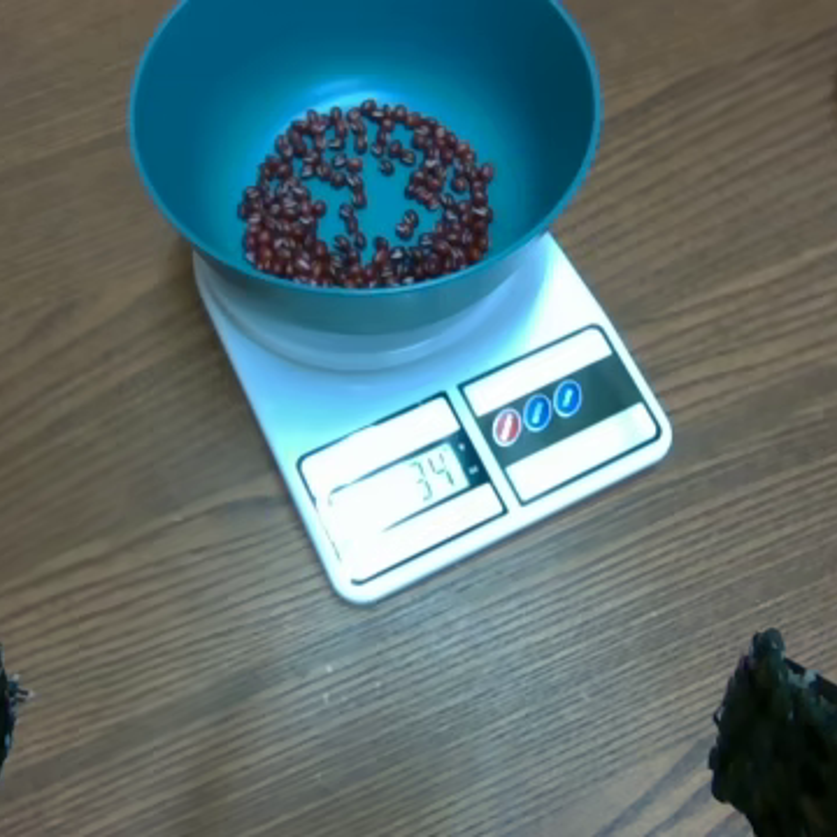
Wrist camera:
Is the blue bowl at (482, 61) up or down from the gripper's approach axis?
up
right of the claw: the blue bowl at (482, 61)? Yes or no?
yes
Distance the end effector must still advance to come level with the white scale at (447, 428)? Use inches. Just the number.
7.9
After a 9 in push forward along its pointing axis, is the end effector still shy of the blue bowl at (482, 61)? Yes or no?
yes
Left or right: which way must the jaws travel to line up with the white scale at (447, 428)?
right
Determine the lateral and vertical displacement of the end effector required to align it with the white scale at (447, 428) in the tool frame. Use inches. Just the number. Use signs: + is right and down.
1.1, 2.6
